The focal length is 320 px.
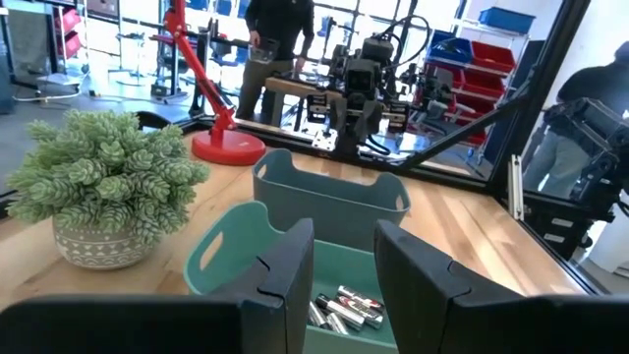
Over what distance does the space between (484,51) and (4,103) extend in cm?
424.0

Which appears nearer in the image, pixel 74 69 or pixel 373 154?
pixel 373 154

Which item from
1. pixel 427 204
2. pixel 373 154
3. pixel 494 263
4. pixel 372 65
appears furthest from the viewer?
pixel 373 154

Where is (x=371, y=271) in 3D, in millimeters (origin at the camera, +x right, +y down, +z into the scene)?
(57, 95, 332)

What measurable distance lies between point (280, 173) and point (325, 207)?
14.0 centimetres

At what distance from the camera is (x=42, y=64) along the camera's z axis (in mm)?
3205

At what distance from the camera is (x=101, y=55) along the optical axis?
379.8 cm

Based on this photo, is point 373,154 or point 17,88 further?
point 17,88

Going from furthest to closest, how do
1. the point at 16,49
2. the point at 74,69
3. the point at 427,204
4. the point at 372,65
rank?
the point at 74,69 > the point at 16,49 > the point at 427,204 > the point at 372,65

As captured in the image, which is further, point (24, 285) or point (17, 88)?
point (17, 88)

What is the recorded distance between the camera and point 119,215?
0.915 feet

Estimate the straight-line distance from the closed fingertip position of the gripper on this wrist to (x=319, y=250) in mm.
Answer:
232

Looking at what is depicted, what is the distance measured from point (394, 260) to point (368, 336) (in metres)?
0.235

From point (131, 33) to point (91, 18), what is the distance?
428 mm

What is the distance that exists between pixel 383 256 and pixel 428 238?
0.459 metres

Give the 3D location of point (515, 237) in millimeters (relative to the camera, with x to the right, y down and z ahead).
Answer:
(370, 106, 590)

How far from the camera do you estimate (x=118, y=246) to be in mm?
292

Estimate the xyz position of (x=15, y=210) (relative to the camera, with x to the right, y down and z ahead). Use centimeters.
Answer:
(-24.7, 2.5, 25.8)

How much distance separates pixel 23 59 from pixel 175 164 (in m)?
3.991

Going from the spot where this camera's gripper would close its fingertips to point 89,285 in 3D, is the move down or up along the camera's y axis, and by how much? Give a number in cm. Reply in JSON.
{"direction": "down", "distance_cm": 7.8}

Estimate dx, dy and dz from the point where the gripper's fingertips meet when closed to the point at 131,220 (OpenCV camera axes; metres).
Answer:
(-0.180, 0.018, 0.179)

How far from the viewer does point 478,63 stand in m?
3.136

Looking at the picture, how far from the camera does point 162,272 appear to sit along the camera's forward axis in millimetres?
326

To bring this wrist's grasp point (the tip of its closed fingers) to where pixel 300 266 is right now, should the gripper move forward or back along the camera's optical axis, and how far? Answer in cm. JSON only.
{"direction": "back", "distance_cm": 3.8}

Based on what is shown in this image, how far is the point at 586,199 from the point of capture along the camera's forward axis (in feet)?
2.671

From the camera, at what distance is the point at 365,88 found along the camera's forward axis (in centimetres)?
55.2

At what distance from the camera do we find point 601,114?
3.004 ft
